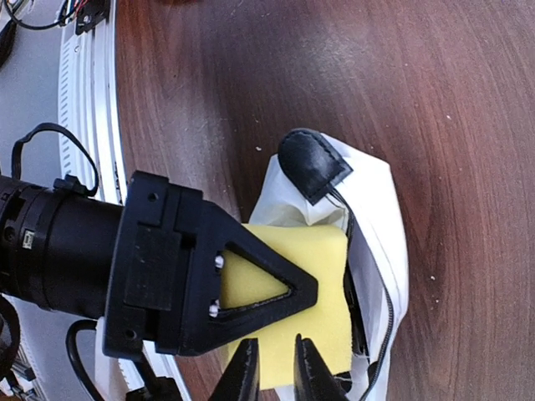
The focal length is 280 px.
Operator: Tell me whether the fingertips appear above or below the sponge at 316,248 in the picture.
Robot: below
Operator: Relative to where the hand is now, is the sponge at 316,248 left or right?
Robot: right
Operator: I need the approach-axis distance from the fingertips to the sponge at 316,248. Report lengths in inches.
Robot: 2.1 in
